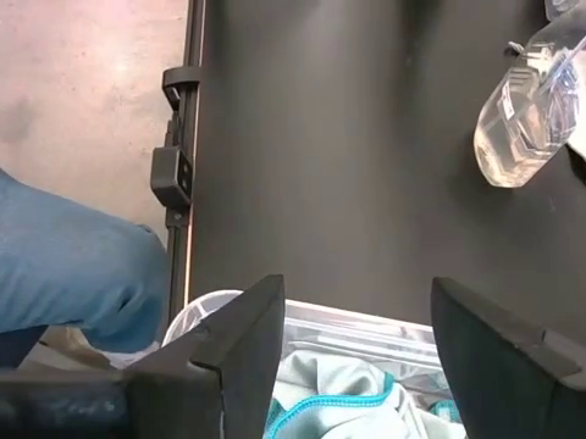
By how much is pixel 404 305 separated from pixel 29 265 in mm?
572

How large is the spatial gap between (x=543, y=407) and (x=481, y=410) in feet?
0.067

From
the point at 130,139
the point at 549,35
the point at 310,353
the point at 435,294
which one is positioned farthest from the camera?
the point at 130,139

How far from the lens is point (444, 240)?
402mm

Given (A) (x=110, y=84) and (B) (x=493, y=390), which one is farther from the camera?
(A) (x=110, y=84)

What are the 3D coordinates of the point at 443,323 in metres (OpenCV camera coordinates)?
(0.037, 0.025, 0.093)

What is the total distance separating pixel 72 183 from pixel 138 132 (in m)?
0.291

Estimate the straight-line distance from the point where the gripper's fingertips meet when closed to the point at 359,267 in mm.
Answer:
288

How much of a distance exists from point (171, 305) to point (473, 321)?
34.6cm

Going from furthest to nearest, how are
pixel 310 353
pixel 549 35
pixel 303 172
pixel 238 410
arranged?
pixel 303 172, pixel 549 35, pixel 310 353, pixel 238 410

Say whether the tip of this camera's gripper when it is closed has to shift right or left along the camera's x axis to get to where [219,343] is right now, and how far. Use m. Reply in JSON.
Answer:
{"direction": "left", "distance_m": 0.032}

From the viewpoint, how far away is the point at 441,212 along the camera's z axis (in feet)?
1.362

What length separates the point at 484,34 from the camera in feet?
1.728

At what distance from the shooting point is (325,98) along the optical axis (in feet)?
1.578

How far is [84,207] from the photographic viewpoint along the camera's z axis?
0.712 m

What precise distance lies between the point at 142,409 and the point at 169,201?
38.2 cm

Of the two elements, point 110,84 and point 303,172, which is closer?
point 303,172

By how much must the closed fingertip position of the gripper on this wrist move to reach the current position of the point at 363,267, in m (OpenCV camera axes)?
(0.051, 0.029, 0.283)

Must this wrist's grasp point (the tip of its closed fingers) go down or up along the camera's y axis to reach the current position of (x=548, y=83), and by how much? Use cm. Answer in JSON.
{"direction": "up", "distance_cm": 14.2}

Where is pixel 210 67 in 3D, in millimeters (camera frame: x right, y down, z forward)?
(-102, -190, 502)

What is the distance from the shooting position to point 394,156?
445 mm

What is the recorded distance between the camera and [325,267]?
1.282 ft

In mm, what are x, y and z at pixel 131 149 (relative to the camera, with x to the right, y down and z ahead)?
(-586, -256, 1484)

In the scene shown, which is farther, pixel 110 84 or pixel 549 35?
pixel 110 84

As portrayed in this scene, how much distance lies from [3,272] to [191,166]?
0.405 metres

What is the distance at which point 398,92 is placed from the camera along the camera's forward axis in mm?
484

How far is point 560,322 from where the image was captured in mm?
364
